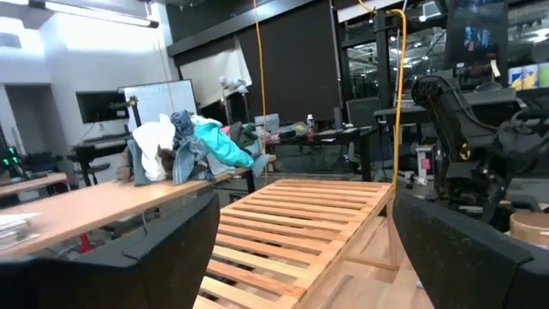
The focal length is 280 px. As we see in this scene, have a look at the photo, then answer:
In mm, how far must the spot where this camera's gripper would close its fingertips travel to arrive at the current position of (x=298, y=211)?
364

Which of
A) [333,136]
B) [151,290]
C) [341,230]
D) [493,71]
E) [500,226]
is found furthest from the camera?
[333,136]

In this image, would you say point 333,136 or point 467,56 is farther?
point 333,136

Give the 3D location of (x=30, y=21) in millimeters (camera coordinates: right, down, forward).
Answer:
(-3072, -1709, 3435)

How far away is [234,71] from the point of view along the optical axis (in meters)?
3.613

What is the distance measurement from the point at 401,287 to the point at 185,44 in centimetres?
411.3

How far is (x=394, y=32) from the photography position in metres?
1.208

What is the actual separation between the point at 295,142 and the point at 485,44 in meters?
1.400

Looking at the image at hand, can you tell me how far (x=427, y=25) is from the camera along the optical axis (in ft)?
8.006

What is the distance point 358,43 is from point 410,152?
1404 millimetres

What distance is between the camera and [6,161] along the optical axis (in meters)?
2.387

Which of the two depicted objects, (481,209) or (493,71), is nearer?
(481,209)

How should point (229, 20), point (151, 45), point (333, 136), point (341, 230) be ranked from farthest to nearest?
1. point (151, 45)
2. point (229, 20)
3. point (333, 136)
4. point (341, 230)

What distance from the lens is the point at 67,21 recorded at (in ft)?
11.413

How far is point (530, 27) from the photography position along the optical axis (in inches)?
105.57

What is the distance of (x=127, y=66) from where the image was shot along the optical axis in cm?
385.5

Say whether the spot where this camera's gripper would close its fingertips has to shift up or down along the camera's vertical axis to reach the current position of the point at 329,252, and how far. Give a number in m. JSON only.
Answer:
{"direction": "down", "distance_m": 0.092}

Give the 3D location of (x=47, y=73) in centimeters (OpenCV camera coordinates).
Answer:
(-304.1, -112.4, 364.4)

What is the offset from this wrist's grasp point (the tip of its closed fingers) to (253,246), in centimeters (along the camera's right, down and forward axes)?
(-4.1, 10.0, 26.4)

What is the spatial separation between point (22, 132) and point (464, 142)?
15.538 ft

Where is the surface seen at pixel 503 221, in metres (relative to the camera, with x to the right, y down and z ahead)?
(0.377, 0.105, 0.458)

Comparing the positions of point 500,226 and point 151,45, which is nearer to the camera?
point 500,226

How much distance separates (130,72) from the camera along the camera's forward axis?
388.6cm

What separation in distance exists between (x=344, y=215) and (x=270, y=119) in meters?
2.501

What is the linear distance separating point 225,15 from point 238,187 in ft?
7.633

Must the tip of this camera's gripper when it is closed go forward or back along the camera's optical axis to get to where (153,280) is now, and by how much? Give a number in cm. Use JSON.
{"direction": "back", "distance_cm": 4.8}

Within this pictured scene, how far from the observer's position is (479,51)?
3.807 feet
